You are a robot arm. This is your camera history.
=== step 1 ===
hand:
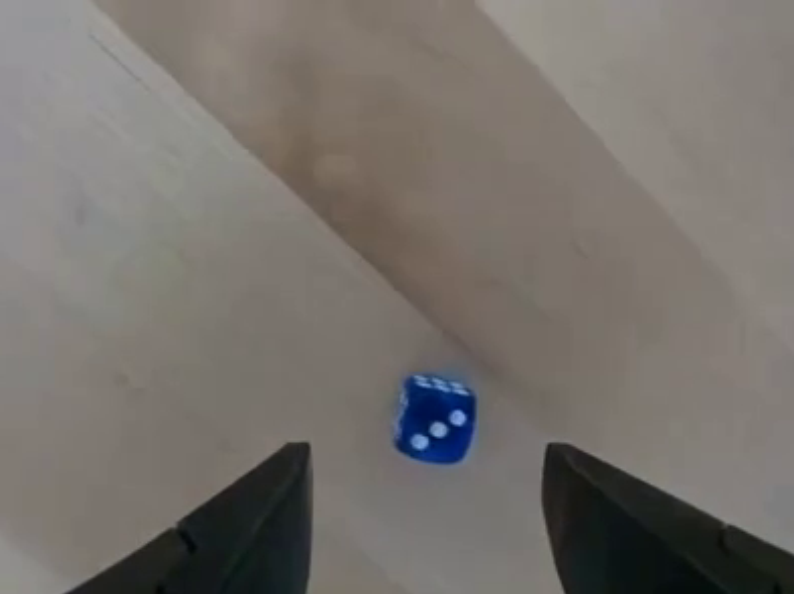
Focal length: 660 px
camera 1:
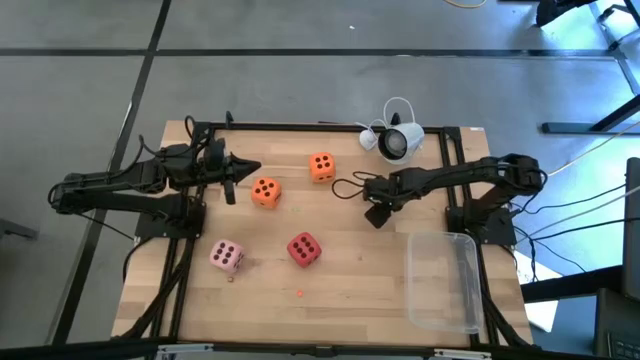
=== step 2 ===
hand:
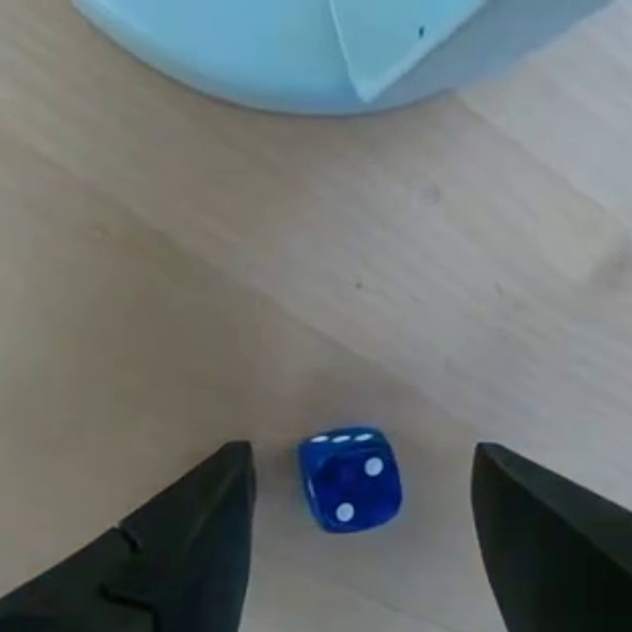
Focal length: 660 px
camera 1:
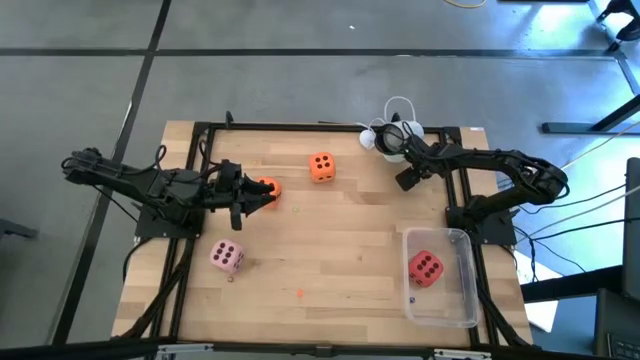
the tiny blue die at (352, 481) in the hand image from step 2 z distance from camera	10.9 cm
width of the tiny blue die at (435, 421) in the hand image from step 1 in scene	1.6 cm
